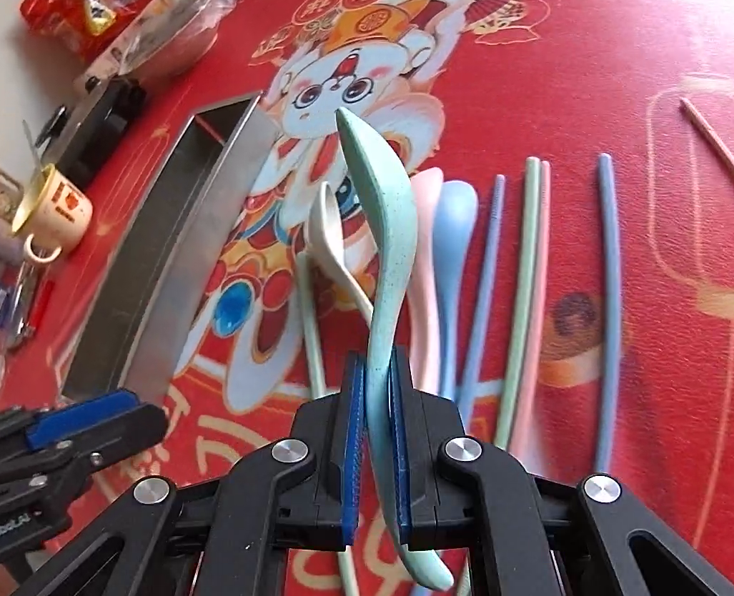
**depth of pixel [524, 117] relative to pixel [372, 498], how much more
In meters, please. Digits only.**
0.046

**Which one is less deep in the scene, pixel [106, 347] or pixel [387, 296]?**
pixel [387, 296]

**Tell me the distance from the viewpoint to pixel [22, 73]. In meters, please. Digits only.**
0.570

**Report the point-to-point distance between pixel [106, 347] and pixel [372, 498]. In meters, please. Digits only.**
0.251

